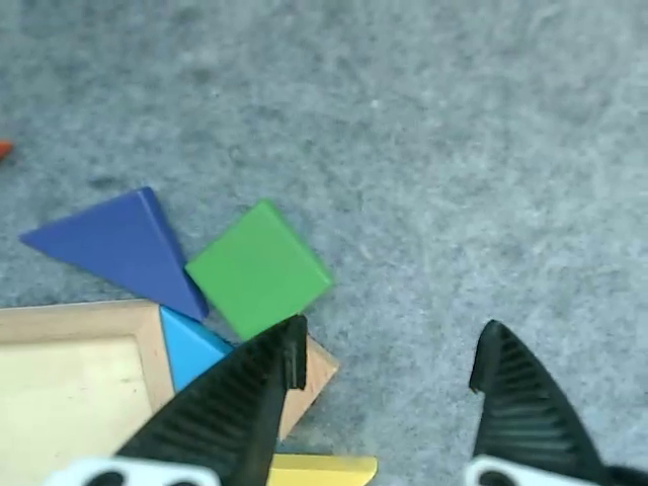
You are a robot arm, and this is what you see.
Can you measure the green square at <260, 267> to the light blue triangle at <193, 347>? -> Roughly 0.038 m in a straight line.
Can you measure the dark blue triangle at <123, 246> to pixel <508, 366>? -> Roughly 0.119 m in a straight line.
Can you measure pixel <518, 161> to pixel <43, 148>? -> Roughly 0.153 m in a straight line.
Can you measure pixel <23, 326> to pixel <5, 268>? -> Roughly 0.022 m in a straight line.
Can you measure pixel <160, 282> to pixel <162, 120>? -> Roughly 0.052 m in a straight line.
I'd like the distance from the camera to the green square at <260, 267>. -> Roughly 0.144 m from the viewpoint.
